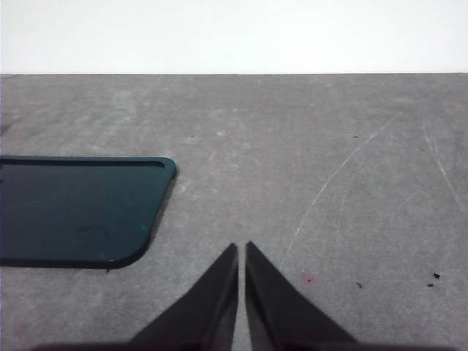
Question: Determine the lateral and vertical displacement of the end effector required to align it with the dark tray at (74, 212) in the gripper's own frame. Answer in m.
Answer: Left 0.160 meters / down 0.077 meters.

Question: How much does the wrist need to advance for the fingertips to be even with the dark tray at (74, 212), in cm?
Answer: 18.0 centimeters.

